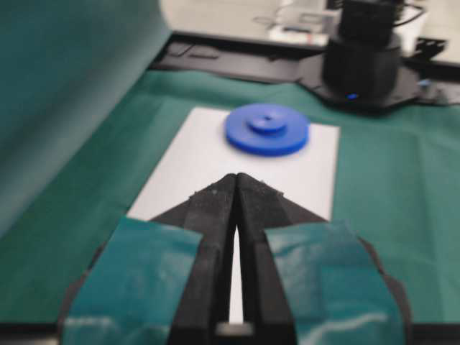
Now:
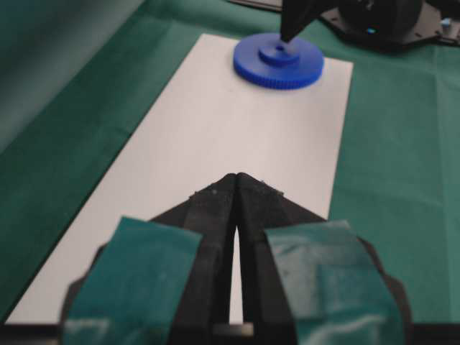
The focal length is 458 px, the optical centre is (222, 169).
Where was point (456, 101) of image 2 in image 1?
[439, 158]
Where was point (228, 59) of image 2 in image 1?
[220, 131]
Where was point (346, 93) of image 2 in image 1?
[333, 156]
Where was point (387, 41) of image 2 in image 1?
[368, 105]
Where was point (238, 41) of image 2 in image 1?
[227, 113]
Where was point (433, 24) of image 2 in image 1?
[410, 86]
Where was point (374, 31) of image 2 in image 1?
[356, 96]
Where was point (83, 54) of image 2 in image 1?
[81, 133]
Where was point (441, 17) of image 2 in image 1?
[419, 79]
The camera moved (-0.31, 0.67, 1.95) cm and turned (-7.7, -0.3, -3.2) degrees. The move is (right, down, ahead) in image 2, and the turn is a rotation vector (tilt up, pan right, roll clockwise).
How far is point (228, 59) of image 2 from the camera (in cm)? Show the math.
In image 1: (220, 131)
Lens distortion: small
With the camera's turn undone = (220, 131) rotated by (7.7, 0.3, 3.2) degrees = (226, 68)
Parallax in y = 68 - 59 = 9 px, too small to triangulate
Depth by eye: about 60.4 cm
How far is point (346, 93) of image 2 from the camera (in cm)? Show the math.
In image 1: (333, 156)
Lens distortion: small
With the camera's turn undone = (333, 156) rotated by (7.7, 0.3, 3.2) degrees = (339, 100)
Parallax in x = 339 - 346 = -7 px, too small to triangulate
Depth by eye: about 56.2 cm
